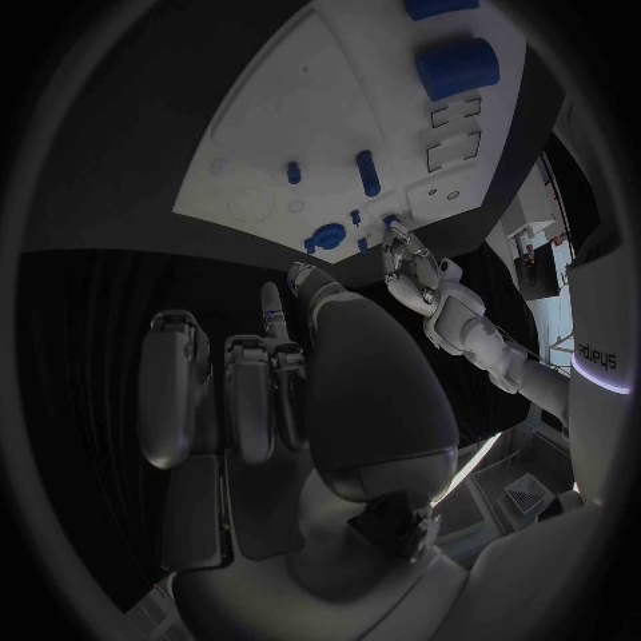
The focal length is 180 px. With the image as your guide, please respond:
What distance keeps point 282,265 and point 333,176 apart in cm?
28.3

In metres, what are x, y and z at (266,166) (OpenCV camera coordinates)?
(-0.047, -0.118, 0.144)

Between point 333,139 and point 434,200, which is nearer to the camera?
point 333,139

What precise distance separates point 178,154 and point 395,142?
8.77 inches

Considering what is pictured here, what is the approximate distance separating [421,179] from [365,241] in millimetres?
174

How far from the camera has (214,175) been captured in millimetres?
148

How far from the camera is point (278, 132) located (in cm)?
11.4

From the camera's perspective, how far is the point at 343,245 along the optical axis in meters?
0.384

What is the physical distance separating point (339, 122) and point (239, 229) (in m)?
0.194

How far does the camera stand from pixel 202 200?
0.569ft

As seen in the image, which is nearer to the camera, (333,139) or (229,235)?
(333,139)

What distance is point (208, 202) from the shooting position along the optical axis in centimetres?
17.8

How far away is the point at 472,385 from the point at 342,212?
1324 mm

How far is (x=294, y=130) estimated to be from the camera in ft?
0.378

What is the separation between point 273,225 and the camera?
0.262 metres

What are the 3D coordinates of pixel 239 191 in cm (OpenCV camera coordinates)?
(-9.0, -12.2, 18.0)

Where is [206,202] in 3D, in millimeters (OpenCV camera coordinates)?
(-133, -115, 177)

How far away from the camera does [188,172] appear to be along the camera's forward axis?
13.2 centimetres

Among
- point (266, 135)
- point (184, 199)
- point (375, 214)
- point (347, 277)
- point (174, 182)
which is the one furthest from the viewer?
point (347, 277)

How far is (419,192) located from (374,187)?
0.141m

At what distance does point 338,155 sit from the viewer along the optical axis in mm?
147

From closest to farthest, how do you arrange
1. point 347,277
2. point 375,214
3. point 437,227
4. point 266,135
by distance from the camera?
point 266,135 < point 375,214 < point 437,227 < point 347,277

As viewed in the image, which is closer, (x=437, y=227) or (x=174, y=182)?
(x=174, y=182)
